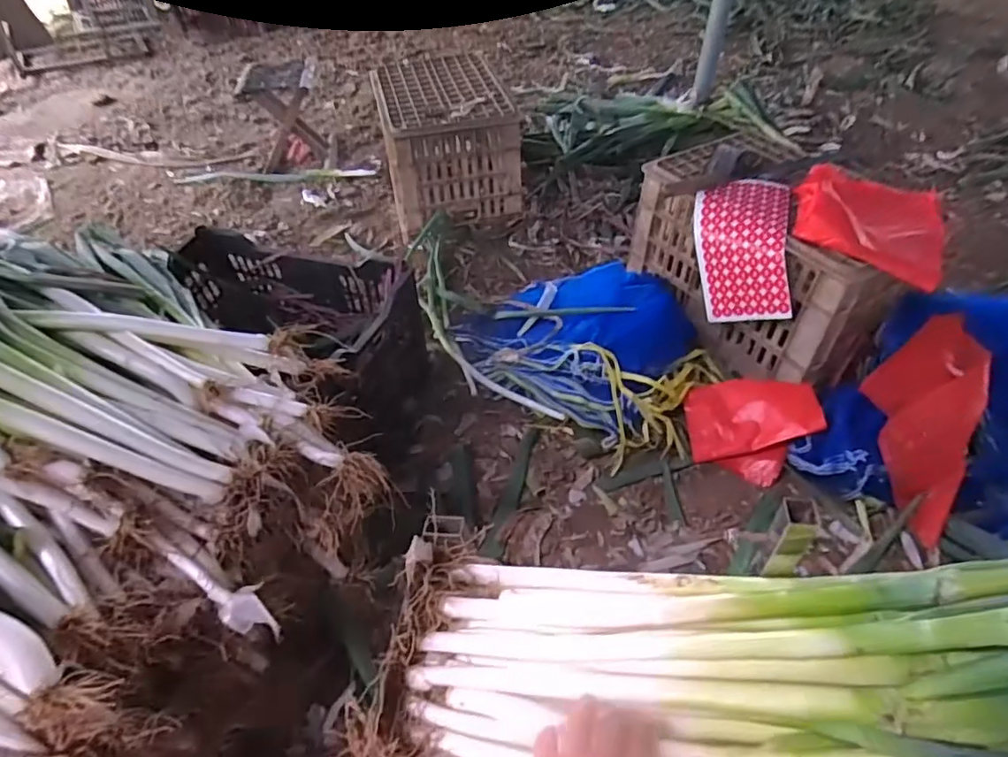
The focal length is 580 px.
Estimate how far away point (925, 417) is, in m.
0.89
